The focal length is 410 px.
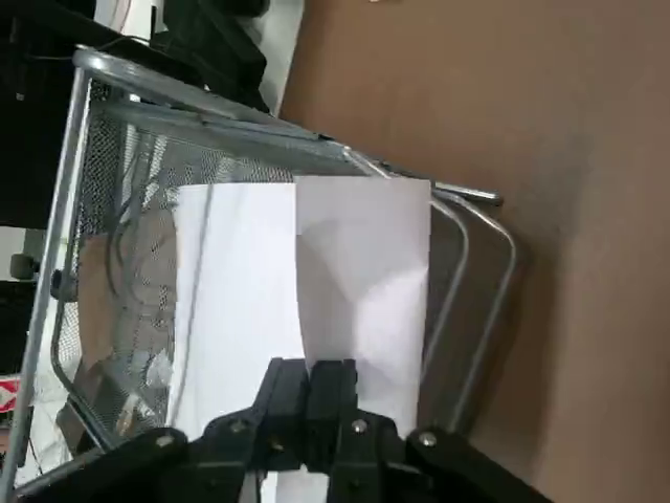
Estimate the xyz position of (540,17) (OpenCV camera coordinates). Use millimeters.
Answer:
(163, -192, 322)

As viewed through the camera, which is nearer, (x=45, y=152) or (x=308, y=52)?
(x=308, y=52)

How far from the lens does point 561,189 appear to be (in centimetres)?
30.7

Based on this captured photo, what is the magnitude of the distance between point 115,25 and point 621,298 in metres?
0.935

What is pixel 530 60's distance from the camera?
325mm

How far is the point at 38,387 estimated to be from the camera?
760 millimetres

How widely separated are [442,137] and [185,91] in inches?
9.13

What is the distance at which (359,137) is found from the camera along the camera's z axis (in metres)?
0.423

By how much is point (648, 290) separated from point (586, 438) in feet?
0.372

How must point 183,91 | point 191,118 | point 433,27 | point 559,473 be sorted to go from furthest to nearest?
point 433,27 > point 559,473 > point 191,118 > point 183,91

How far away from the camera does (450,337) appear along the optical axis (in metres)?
0.289

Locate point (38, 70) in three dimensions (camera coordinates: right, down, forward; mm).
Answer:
(-398, -245, 533)

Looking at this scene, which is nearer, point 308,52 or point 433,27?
point 433,27

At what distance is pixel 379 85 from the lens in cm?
41.2

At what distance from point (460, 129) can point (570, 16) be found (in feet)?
0.369

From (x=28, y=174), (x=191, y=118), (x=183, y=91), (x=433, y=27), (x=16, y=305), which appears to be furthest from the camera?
(x=16, y=305)

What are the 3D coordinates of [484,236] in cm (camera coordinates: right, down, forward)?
(11.0, -1.5, 30.4)

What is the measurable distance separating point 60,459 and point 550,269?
40.10 inches

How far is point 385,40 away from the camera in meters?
0.410

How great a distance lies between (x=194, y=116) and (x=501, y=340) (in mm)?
285

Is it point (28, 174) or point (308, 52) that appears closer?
point (308, 52)

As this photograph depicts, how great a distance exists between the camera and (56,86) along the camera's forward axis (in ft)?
1.806

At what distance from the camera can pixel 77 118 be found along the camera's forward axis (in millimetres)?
209
